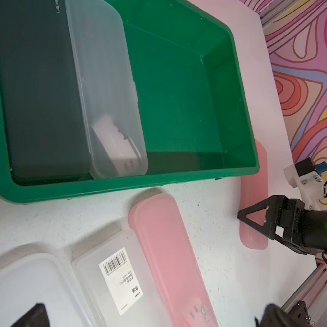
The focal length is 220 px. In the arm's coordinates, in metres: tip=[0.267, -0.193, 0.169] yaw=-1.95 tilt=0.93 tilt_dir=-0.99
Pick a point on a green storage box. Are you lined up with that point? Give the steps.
Green storage box: at (75, 191)
Spot straight below the gripper: (59, 281)
Error right in the image ≈ -0.009 m, after correcting for the viewing angle (in raw pixels, the point is right of the landing spot)
Error up in the image ≈ 0.069 m
Image right, in the arm's axes = (cos(yaw), sin(yaw)) = (cos(-1.95), sin(-1.95)) = (-0.370, -0.929)
Image up, in the arm's axes = (-sin(yaw), cos(yaw)) = (0.929, -0.370)
Move = error right × image right + error up × image up = -0.009 × (-0.370, -0.929) + 0.069 × (0.929, -0.370) = (0.067, -0.017) m
Goal = tip + move = (0.267, -0.193) + (0.067, -0.017) = (0.334, -0.210) m
Length of the move = √(0.067² + (-0.017)²) = 0.069 m
Lined up (within 0.02 m)? 0.069 ≥ 0.02, so no
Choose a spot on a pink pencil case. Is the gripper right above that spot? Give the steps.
Pink pencil case: at (251, 188)
Spot straight below the gripper: (59, 281)
Error right in the image ≈ 0.371 m
Error up in the image ≈ 0.144 m
Image right, in the arm's axes = (cos(yaw), sin(yaw)) = (cos(-1.95), sin(-1.95)) = (-0.370, -0.929)
Image up, in the arm's axes = (-sin(yaw), cos(yaw)) = (0.929, -0.370)
Move = error right × image right + error up × image up = 0.371 × (-0.370, -0.929) + 0.144 × (0.929, -0.370) = (-0.003, -0.398) m
Goal = tip + move = (0.267, -0.193) + (-0.003, -0.398) = (0.264, -0.591) m
Length of the move = √((-0.003)² + (-0.398)²) = 0.398 m
Lined up (within 0.02 m)? 0.398 ≥ 0.02, so no
